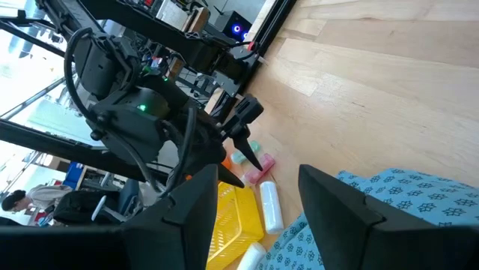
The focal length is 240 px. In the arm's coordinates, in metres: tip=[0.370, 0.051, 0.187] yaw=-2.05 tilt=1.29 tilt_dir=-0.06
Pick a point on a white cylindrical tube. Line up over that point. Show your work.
White cylindrical tube: at (270, 205)
Going straight down, the gripper lands at: (451, 249)
Error right in the picture ≈ -0.185 m
Error up in the picture ≈ 0.101 m
Picture right, in the arm's axes = (cos(yaw), sin(yaw)) = (cos(-2.05), sin(-2.05)) = (-0.461, -0.887)
Picture up, in the arm's axes = (-sin(yaw), cos(yaw)) = (0.887, -0.461)
Move = error right · picture right + error up · picture up = -0.185 · (-0.461, -0.887) + 0.101 · (0.887, -0.461) = (0.175, 0.118) m
New position = tip + move = (0.370, 0.051) + (0.175, 0.118) = (0.545, 0.169) m
Distance to move = √(0.175² + 0.118²) = 0.211 m
Lined up to begin with (within 0.02 m)? 0.211 ≥ 0.02, so no
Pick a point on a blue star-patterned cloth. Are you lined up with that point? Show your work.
Blue star-patterned cloth: at (426, 196)
Going straight down, the gripper lands at: (451, 249)
Error right in the picture ≈ 0.022 m (measured in the arm's xy plane; from this camera angle, the point appears left of the landing spot)
Error up in the picture ≈ 0.016 m
Picture right, in the arm's axes = (cos(yaw), sin(yaw)) = (cos(-2.05), sin(-2.05)) = (-0.461, -0.887)
Picture up, in the arm's axes = (-sin(yaw), cos(yaw)) = (0.887, -0.461)
Move = error right · picture right + error up · picture up = 0.022 · (-0.461, -0.887) + 0.016 · (0.887, -0.461) = (0.004, -0.027) m
New position = tip + move = (0.370, 0.051) + (0.004, -0.027) = (0.374, 0.024) m
Distance to move = √(0.004² + (-0.027)²) = 0.027 m
Lined up (within 0.02 m)? 0.027 ≥ 0.02, so no
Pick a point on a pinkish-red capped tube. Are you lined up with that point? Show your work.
Pinkish-red capped tube: at (267, 161)
Going straight down, the gripper lands at: (451, 249)
Error right in the picture ≈ -0.189 m
Error up in the picture ≈ 0.187 m
Picture right, in the arm's axes = (cos(yaw), sin(yaw)) = (cos(-2.05), sin(-2.05)) = (-0.461, -0.887)
Picture up, in the arm's axes = (-sin(yaw), cos(yaw)) = (0.887, -0.461)
Move = error right · picture right + error up · picture up = -0.189 · (-0.461, -0.887) + 0.187 · (0.887, -0.461) = (0.253, 0.081) m
New position = tip + move = (0.370, 0.051) + (0.253, 0.081) = (0.623, 0.132) m
Distance to move = √(0.253² + 0.081²) = 0.266 m
Lined up (within 0.02 m)? 0.266 ≥ 0.02, so no
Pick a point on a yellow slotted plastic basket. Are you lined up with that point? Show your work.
Yellow slotted plastic basket: at (227, 224)
Going straight down, the gripper lands at: (451, 249)
Error right in the picture ≈ -0.314 m
Error up in the picture ≈ 0.113 m
Picture right, in the arm's axes = (cos(yaw), sin(yaw)) = (cos(-2.05), sin(-2.05)) = (-0.461, -0.887)
Picture up, in the arm's axes = (-sin(yaw), cos(yaw)) = (0.887, -0.461)
Move = error right · picture right + error up · picture up = -0.314 · (-0.461, -0.887) + 0.113 · (0.887, -0.461) = (0.245, 0.226) m
New position = tip + move = (0.370, 0.051) + (0.245, 0.226) = (0.615, 0.277) m
Distance to move = √(0.245² + 0.226²) = 0.333 m
Lined up (within 0.02 m)? 0.333 ≥ 0.02, so no
